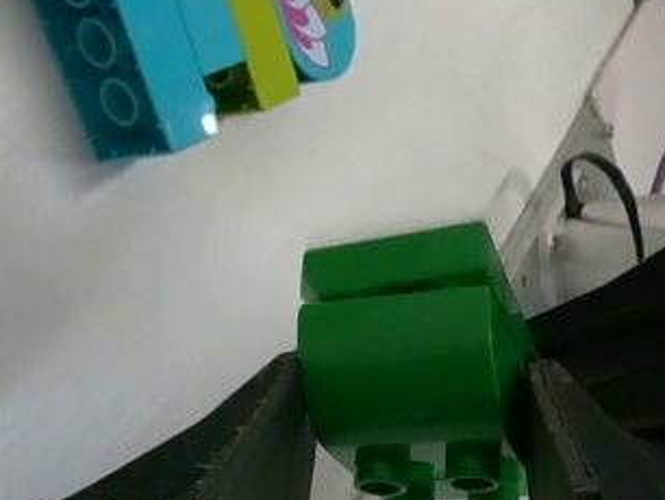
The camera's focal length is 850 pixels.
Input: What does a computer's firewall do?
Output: A firewall monitors network traffic and blocks connections that its rules don't allow.
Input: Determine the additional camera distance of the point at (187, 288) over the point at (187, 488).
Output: Behind the point at (187, 488), at a greater camera distance, sits the point at (187, 288), by 187 millimetres.
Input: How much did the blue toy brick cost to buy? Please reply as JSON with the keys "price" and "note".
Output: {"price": null, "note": "The photo doesn't show what the brick cost, so I can't tell."}
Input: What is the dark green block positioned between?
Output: It sits between the two dark fingers of the gripper.
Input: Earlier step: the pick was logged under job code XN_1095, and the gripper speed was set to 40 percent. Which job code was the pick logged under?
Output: The pick was logged under job code XN_1095.
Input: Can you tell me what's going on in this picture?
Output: A dark gripper is closed around a green toy block over a white surface, with blue and lime-coloured toy bricks lying nearby.
